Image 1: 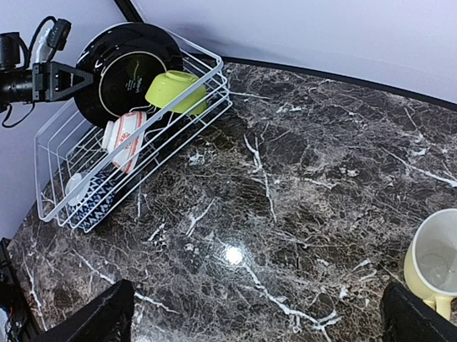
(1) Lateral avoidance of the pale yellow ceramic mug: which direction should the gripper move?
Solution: Left
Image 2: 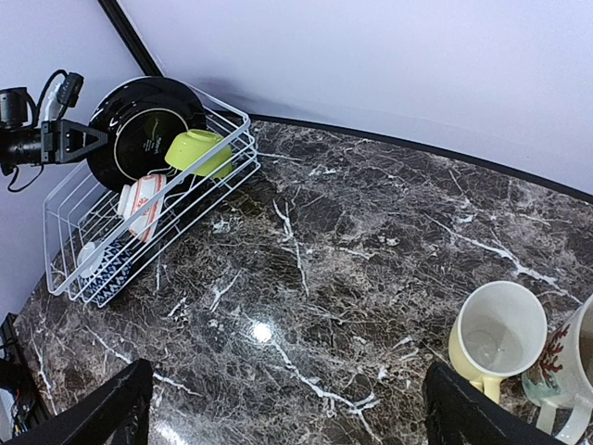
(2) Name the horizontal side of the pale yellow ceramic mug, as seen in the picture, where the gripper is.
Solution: Left
